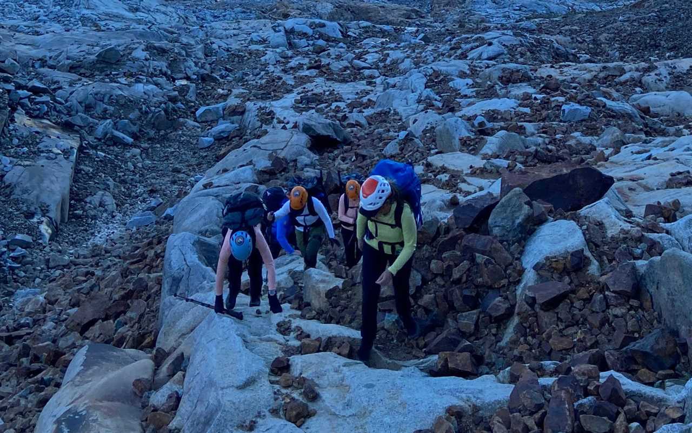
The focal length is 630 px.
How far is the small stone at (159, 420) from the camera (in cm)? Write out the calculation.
Endpoints: (146, 419), (172, 419)
Physical size ≈ 23.2 cm
Size in the image = 172 - 146 = 26 px
Distance = focal length · physical size / size in the image = 630 · 23.2 / 26 = 562.2 cm
